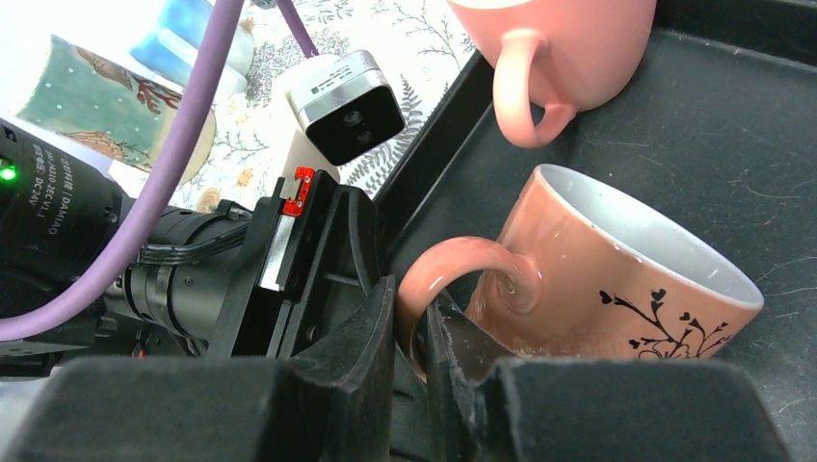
- Camera-relative depth: does the flowered mug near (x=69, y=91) move closer or farther to get to the black tray near (x=698, y=141)?
= closer
- To get the black tray near (x=698, y=141) over to the flowered mug, would it have to go right or left in the image?
= left
